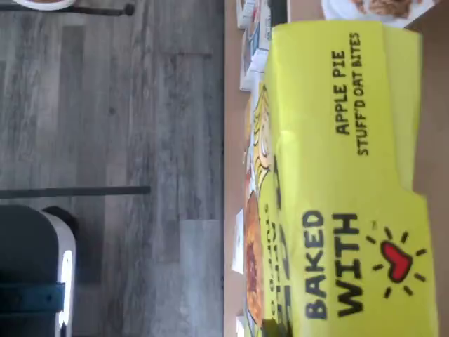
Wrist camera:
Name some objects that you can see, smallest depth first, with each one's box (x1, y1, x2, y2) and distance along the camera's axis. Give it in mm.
1. white box: [247, 0, 272, 72], 792 mm
2. white box: [232, 209, 244, 275], 816 mm
3. white box: [239, 29, 259, 91], 900 mm

